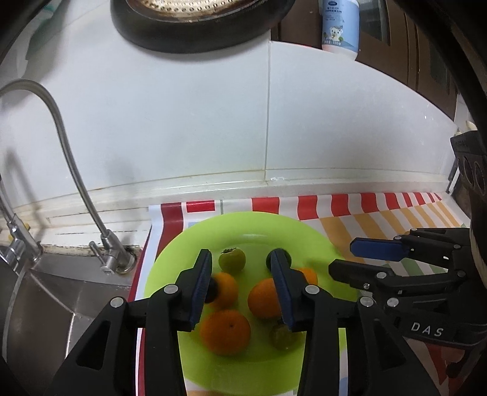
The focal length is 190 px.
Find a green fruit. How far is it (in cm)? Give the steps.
Location: (232, 259)
Opposite edges: (219, 256), (245, 265)
Span in pixels = √((245 - 219)² + (265 - 256)²) = 28 px
Real span ≈ 2.9 cm
Distance from the camera = focal length × real span / span in pixels = 190 × 2.9 / 28 = 19.7 cm
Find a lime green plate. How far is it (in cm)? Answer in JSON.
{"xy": [252, 225], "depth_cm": 24.0}
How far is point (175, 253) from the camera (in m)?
0.201
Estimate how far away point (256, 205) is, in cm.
27.1
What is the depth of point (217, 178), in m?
0.265
